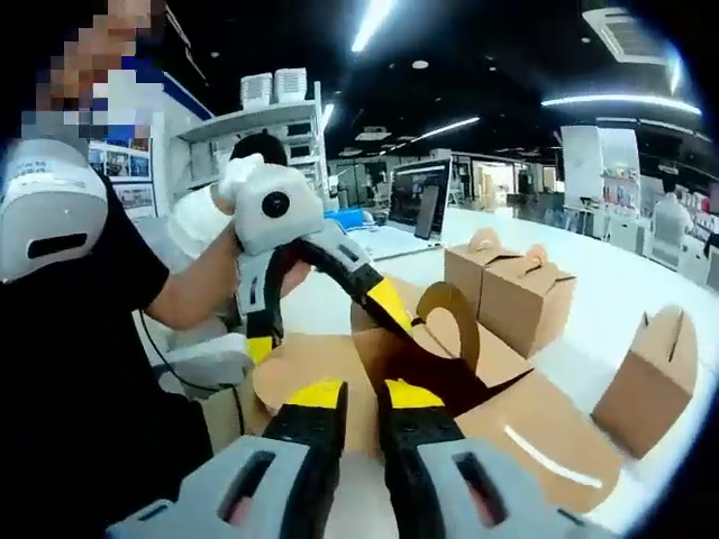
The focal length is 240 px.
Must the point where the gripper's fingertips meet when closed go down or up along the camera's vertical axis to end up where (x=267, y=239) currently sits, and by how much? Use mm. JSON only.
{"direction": "up", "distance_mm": 81}

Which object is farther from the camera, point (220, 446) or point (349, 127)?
point (349, 127)

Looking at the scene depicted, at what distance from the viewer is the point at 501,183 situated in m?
4.564

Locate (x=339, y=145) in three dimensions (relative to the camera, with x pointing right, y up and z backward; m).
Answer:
(-0.575, 3.047, -5.177)

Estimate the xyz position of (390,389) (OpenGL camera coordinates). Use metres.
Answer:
(0.012, -0.054, -0.098)

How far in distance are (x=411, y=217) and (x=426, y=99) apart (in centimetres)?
392.4

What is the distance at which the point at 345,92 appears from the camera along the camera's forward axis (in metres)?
3.092

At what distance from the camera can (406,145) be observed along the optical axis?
520.4 centimetres

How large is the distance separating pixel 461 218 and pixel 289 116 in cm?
192.2

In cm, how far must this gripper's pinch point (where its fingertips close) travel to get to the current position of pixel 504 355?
8.1

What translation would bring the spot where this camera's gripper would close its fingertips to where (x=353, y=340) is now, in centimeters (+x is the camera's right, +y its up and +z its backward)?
(-1.8, 0.6, -3.3)

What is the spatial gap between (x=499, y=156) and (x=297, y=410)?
631.6cm

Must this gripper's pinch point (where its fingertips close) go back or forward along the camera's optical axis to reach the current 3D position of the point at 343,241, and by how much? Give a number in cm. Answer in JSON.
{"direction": "forward", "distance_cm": 7.8}

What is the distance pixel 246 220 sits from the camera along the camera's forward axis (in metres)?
0.167

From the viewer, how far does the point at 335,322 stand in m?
0.342

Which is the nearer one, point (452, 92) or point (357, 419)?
point (357, 419)

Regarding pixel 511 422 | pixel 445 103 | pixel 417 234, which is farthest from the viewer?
pixel 445 103

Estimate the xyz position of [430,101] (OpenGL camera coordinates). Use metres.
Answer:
(1.211, 3.045, -3.347)

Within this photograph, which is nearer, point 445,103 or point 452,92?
point 452,92

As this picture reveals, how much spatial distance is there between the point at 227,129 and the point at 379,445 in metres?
2.702

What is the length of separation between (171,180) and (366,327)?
2.524 meters

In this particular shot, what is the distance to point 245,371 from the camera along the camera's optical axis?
1.323ft

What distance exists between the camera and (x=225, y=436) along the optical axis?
23.2 cm

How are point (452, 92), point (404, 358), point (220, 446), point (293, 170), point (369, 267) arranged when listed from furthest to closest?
point (452, 92)
point (220, 446)
point (369, 267)
point (293, 170)
point (404, 358)

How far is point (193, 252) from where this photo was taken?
61.5 cm

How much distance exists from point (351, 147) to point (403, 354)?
232.84 inches

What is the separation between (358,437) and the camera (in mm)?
81
